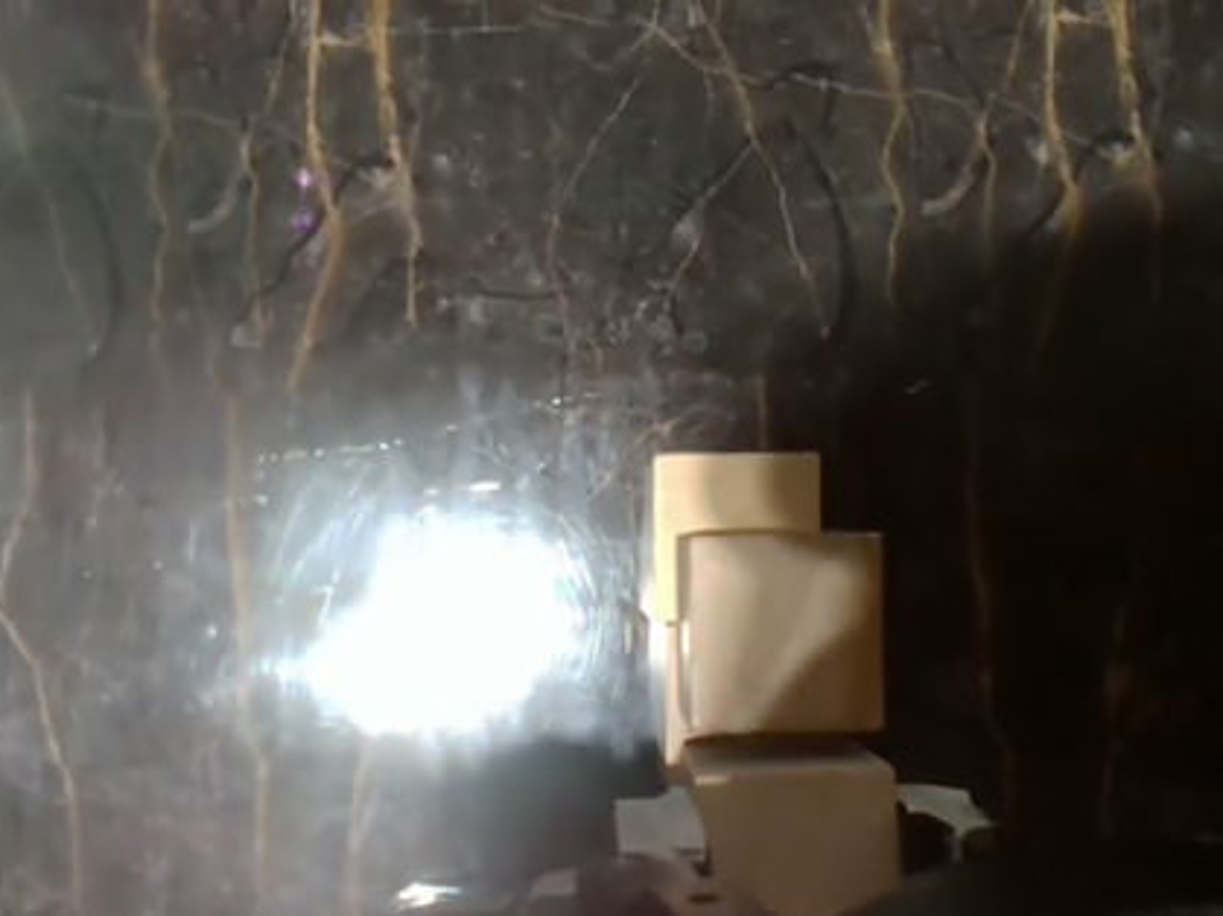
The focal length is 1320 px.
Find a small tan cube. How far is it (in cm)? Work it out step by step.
Location: (783, 593)
Opposite edges: (777, 534), (781, 732)
Apparent size = sqrt((781 - 777)^2 + (732 - 534)^2) = 198 px
Actual size: about 3.0 cm
Depth = focal length * actual size / apparent size = 1320 * 3.0 / 198 = 20.0 cm
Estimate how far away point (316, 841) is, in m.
0.262
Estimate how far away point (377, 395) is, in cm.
26.4
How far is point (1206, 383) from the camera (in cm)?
26.0
